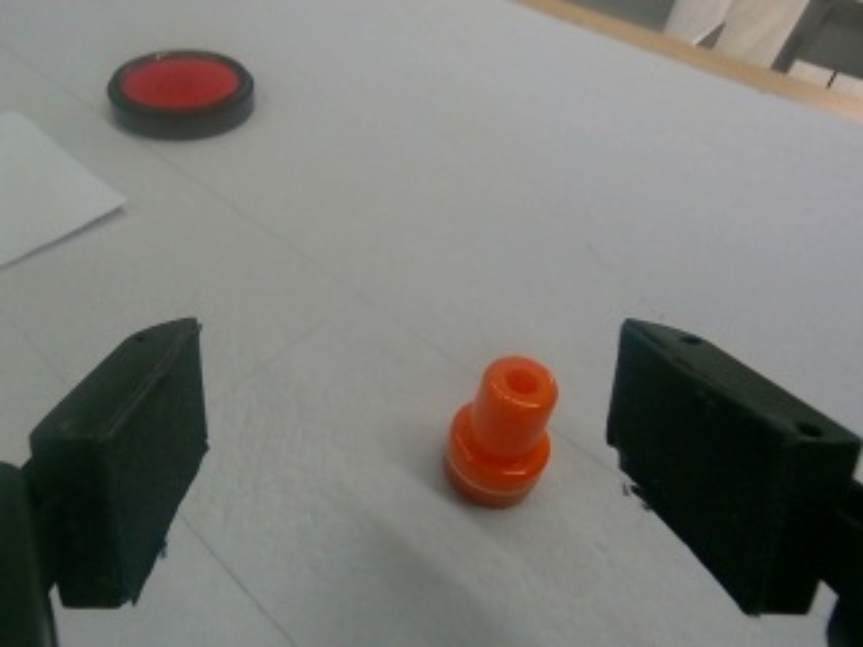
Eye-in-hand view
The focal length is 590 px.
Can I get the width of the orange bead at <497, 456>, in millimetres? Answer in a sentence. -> The physical width of the orange bead at <497, 456> comes out to 23 mm.
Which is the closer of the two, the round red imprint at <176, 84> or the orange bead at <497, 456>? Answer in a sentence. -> Checking the round red imprint at <176, 84> against the orange bead at <497, 456>, the one with less depth is the orange bead.
